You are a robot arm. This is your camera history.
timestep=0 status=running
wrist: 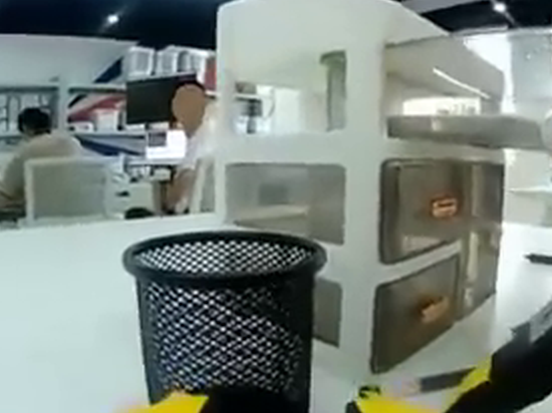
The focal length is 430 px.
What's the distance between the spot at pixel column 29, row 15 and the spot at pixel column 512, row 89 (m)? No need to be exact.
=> Looks like 5.2 m.
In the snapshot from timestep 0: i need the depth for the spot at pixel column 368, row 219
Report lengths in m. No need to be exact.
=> Somewhere near 0.2 m.
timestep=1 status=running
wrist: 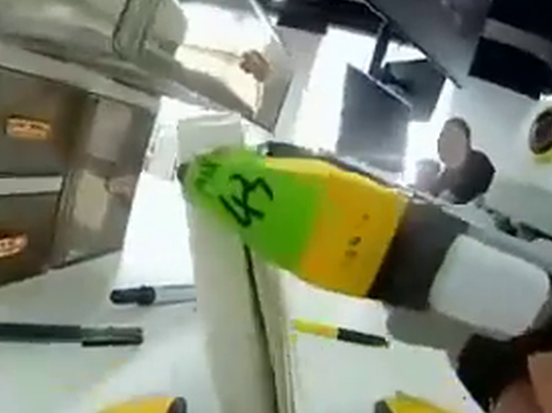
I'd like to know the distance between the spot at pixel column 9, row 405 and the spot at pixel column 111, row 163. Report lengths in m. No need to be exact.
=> Best guess: 0.2 m.
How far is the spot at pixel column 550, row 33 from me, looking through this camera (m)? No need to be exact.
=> It's roughly 3.2 m from the lens.
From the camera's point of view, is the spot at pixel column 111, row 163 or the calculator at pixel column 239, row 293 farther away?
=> The more distant is the spot at pixel column 111, row 163.
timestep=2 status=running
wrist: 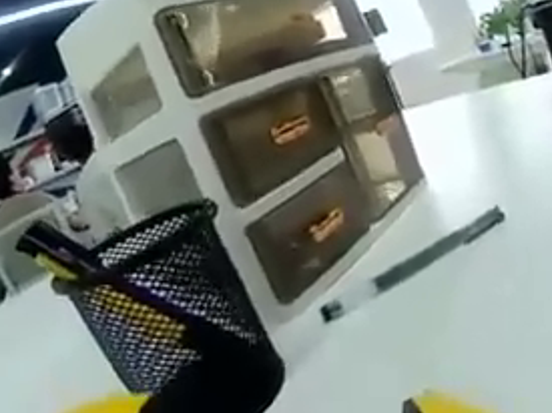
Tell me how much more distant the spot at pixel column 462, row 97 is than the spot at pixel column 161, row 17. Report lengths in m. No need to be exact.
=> Close to 0.6 m.
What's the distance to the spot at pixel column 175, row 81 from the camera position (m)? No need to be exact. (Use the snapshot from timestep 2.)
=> Looks like 0.2 m.
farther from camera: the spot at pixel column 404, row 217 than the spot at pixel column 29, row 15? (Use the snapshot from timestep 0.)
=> no
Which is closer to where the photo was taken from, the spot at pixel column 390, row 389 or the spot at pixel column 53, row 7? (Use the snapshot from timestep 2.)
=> The nearer one is the spot at pixel column 390, row 389.
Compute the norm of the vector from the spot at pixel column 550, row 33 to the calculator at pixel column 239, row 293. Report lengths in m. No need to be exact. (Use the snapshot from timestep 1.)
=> ~4.5 m
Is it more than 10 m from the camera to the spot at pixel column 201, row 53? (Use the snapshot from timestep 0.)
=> no
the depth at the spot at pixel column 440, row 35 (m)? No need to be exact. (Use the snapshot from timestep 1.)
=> 1.0 m, roughly.
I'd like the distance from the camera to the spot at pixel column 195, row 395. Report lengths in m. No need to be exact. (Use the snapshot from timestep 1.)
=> 0.2 m, roughly.
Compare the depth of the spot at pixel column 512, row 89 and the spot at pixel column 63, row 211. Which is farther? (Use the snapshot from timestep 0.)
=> That's the spot at pixel column 63, row 211.
